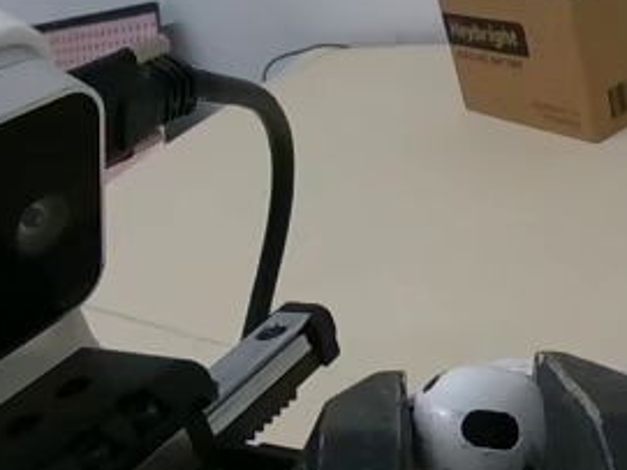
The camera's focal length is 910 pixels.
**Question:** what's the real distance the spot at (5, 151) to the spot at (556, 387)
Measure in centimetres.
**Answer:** 7.8

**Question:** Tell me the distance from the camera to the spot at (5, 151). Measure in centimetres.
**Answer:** 12.4

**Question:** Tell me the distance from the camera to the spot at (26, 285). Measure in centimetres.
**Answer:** 13.7

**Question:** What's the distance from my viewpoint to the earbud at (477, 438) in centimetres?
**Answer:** 8.9

